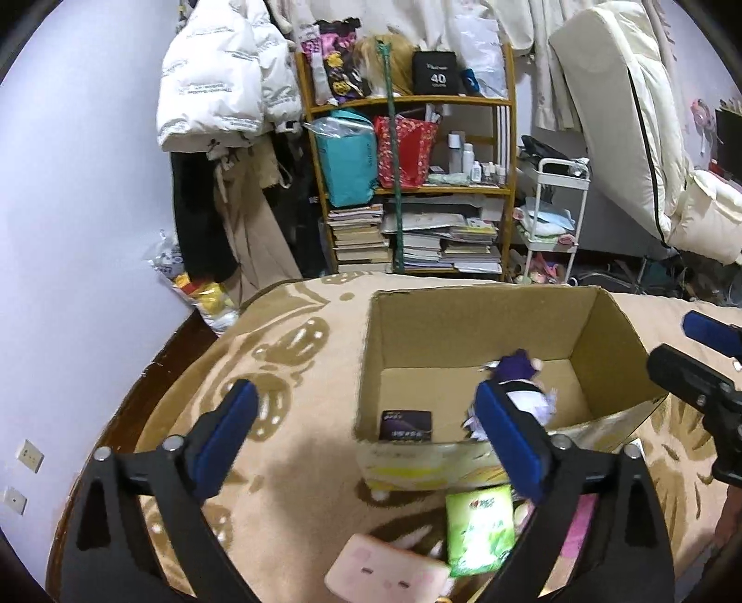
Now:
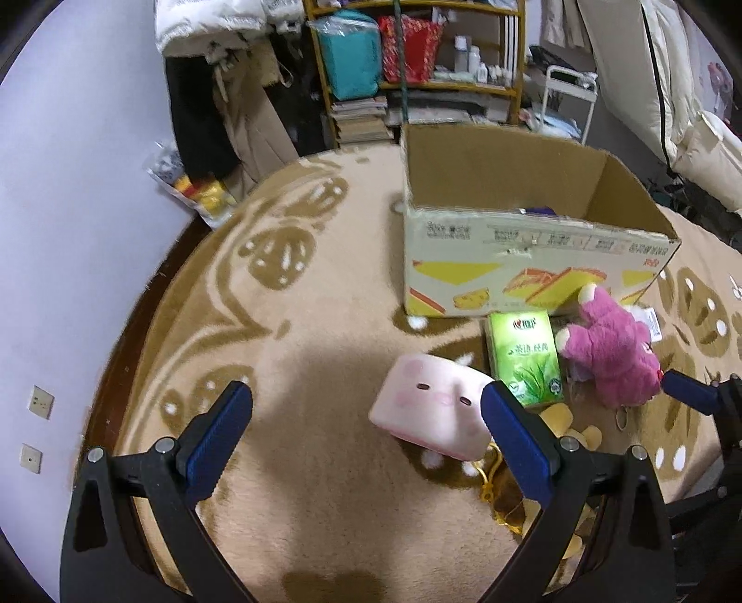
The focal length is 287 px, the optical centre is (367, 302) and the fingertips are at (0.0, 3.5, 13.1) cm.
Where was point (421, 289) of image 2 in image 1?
[377, 478]
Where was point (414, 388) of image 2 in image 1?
[359, 572]
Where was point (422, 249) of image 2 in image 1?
[371, 461]
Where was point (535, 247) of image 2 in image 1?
[489, 456]
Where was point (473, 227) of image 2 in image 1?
[419, 453]
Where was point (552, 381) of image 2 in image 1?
[503, 553]
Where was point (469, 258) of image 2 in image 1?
[417, 466]
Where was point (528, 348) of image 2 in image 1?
[483, 527]
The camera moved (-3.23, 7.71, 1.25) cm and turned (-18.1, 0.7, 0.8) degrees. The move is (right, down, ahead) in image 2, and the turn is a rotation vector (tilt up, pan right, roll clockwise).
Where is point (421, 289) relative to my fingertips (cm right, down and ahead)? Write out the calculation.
In image 1: (377, 478)
Lens distortion: too large to triangulate
Depth by eye ≈ 20.3 cm
Right of the camera = (x − centre x) × depth ÷ focal length = (421 − 367) × 20.3 ÷ 287 = 3.8 cm
Down from the camera = (y − centre y) × depth ÷ focal length = (289 − 302) × 20.3 ÷ 287 = -0.9 cm
Offset = (right, down, depth) − fingertips = (3.8, -0.9, 20.3) − (0.0, 3.5, 13.1) = (3.8, -4.4, 7.2) cm
Between the fingers? no
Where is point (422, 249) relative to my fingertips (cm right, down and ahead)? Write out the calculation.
In image 1: (371, 461)
Lens distortion: too large to triangulate
Depth by eye ≈ 16.9 cm
Right of the camera ≈ 3.4 cm
Down from the camera ≈ -3.2 cm
Offset = (right, down, depth) − fingertips = (3.4, -3.2, 16.9) − (0.0, 3.5, 13.1) = (3.4, -6.7, 3.8) cm
Between the fingers? no
